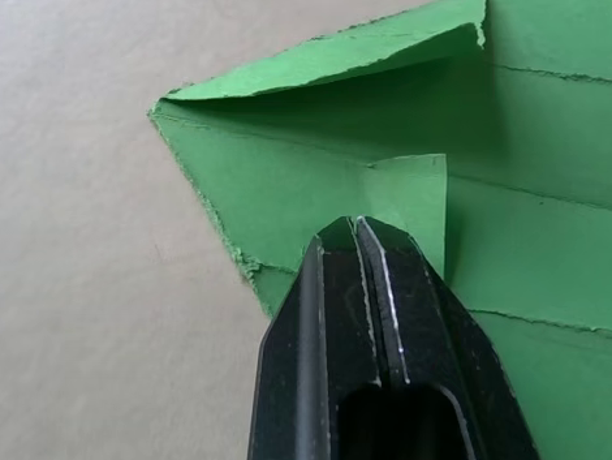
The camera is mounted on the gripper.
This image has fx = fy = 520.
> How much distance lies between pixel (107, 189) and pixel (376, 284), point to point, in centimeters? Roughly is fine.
7
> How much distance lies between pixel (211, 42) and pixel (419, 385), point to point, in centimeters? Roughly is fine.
10
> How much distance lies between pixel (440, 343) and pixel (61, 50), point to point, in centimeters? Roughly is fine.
12
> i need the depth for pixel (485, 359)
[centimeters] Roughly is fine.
6
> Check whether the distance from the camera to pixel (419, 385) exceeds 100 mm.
no
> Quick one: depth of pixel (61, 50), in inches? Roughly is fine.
5
